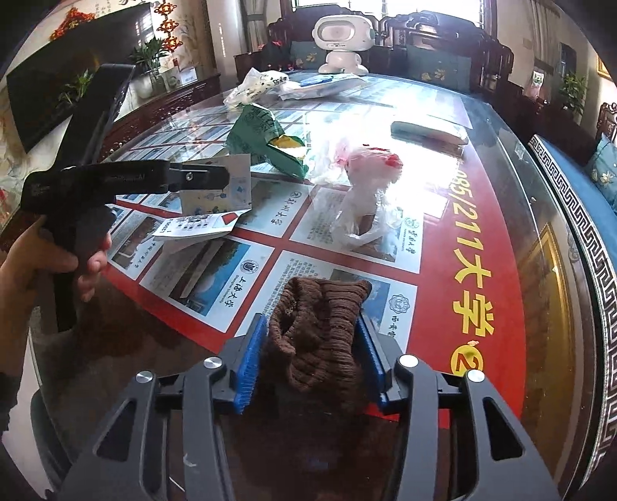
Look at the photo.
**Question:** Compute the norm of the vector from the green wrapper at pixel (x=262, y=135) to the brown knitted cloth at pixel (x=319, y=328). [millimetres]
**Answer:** 180

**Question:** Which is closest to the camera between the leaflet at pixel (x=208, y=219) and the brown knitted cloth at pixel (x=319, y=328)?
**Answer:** brown knitted cloth

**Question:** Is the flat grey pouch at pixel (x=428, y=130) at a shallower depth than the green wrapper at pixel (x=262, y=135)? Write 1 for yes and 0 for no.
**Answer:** 0

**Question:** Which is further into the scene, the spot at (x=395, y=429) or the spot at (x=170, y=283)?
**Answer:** spot at (x=170, y=283)

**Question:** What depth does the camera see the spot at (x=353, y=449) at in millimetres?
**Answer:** 87

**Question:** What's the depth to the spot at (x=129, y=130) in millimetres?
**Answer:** 1066

